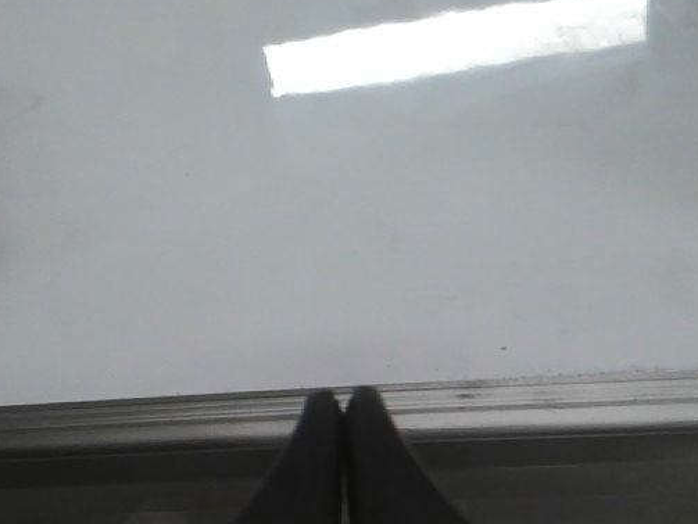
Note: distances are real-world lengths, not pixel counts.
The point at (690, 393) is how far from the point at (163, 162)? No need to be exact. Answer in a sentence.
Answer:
The distance is about 9 inches.
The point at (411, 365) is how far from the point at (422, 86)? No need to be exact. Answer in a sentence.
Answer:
The distance is about 4 inches.
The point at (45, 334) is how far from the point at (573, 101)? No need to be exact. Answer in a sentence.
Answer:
The distance is about 9 inches.
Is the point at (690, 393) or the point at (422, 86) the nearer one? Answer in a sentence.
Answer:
The point at (690, 393) is closest.
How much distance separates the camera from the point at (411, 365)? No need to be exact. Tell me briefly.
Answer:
About 10 inches from the camera.
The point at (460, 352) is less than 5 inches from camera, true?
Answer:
no
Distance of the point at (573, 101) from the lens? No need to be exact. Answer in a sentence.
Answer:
I'd estimate 11 inches.
